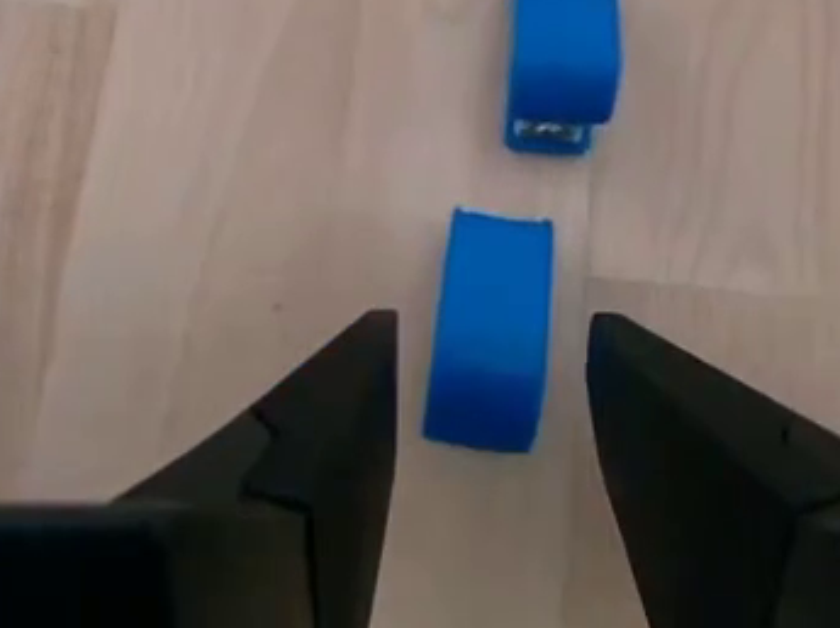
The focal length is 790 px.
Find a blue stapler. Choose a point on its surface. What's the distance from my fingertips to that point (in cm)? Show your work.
Where the fingertips would meet: pixel (502, 350), depth: about 10.9 cm
Blue stapler: pixel (563, 74), depth: about 12.7 cm
Forward = object depth - fingertip depth = 12.7 - 10.9 = 1.8 cm
Right of the fingertips: about 1.2 cm
Down from the fingertips: about -4.1 cm
Distance = sqrt(forward^2 + right^2 + down^2) = sqrt(1.8^2 + 1.2^2 + (-4.1)^2) = 4.6 cm
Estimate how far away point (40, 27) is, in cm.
15.3
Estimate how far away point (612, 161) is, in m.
0.146
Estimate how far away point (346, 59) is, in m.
0.151
